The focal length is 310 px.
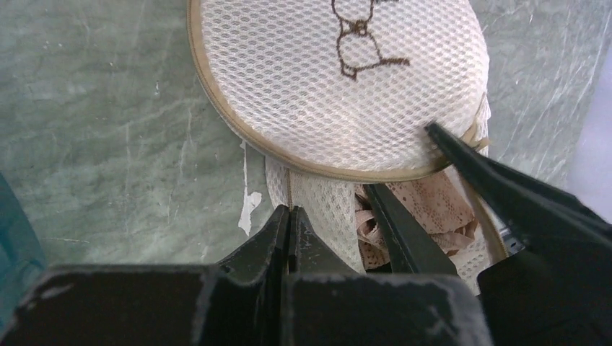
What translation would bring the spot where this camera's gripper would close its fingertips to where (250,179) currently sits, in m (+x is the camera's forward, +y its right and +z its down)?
(0.066, -0.032, -0.014)

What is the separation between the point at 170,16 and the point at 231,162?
0.089 metres

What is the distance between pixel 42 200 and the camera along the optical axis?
15.6 cm

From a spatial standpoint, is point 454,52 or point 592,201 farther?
point 592,201

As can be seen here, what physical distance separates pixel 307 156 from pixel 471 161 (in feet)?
0.227

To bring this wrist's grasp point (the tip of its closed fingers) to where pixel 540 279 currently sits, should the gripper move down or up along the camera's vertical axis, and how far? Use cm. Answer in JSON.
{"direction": "down", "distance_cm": 2.4}

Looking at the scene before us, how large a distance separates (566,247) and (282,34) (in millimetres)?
139

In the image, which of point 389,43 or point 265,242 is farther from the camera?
point 389,43

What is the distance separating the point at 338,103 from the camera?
0.149 metres

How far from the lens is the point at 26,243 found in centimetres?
9.7

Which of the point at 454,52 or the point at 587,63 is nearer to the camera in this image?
the point at 454,52

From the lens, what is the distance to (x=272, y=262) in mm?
80

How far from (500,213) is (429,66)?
3.30 inches

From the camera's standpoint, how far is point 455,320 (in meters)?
0.031

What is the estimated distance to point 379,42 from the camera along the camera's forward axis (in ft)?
0.512

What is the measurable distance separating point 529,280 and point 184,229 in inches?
7.30

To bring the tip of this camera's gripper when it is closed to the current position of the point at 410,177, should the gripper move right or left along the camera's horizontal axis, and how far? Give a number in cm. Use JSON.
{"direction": "right", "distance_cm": 5.7}

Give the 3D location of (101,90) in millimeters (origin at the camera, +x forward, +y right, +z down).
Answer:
(155, -103, -43)

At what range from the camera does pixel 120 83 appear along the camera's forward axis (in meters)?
0.159

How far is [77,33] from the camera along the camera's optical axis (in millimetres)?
144

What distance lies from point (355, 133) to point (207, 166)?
3.89 inches

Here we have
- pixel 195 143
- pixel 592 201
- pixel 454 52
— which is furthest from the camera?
pixel 592 201

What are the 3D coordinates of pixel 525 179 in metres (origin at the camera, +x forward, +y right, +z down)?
(0.140, 0.100, 0.002)

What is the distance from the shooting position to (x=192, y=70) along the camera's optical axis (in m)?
0.175

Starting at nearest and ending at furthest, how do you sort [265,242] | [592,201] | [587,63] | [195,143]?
[265,242]
[195,143]
[587,63]
[592,201]

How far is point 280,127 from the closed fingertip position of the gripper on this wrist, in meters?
0.040

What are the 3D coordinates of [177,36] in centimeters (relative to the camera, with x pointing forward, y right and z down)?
(16.6, -6.8, -7.5)
